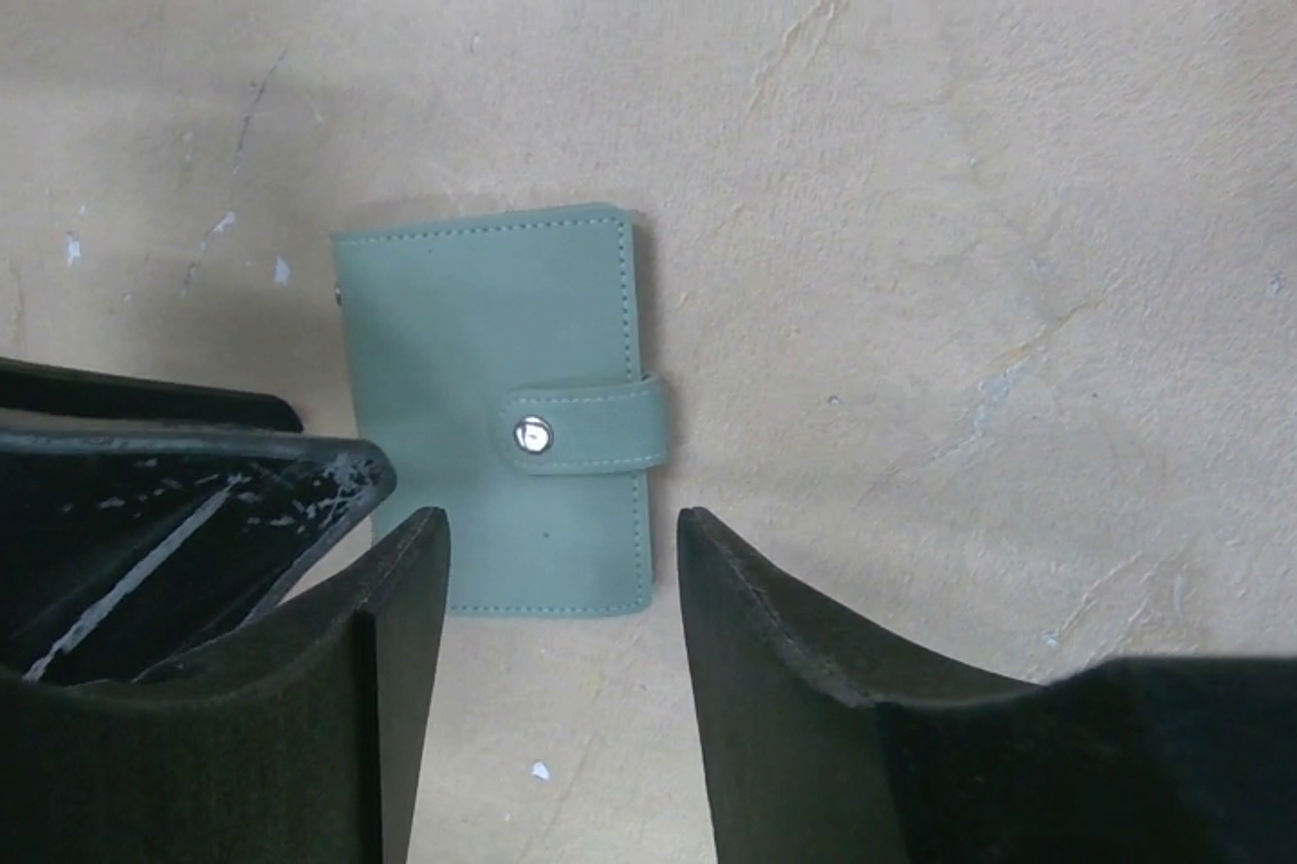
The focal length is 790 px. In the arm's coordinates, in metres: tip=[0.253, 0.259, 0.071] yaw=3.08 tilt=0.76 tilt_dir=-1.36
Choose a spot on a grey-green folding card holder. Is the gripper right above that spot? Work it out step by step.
Grey-green folding card holder: at (509, 412)
Going straight down, the gripper lands at: (608, 477)
Gap right in the picture ≈ -0.025 m
Gap up in the picture ≈ 0.014 m
Picture right, in the arm's axes = (cos(yaw), sin(yaw)) = (cos(3.08), sin(3.08)) = (-0.998, 0.062)
Picture up, in the arm's axes = (-sin(yaw), cos(yaw)) = (-0.062, -0.998)
Move = gap right × picture right + gap up × picture up = -0.025 × (-0.998, 0.062) + 0.014 × (-0.062, -0.998) = (0.024, -0.016) m
New position = tip + move = (0.253, 0.259) + (0.024, -0.016) = (0.277, 0.243) m
Length of the move = √(0.024² + (-0.016)²) = 0.029 m
Lined up (within 0.02 m)? 0.029 ≥ 0.02, so no
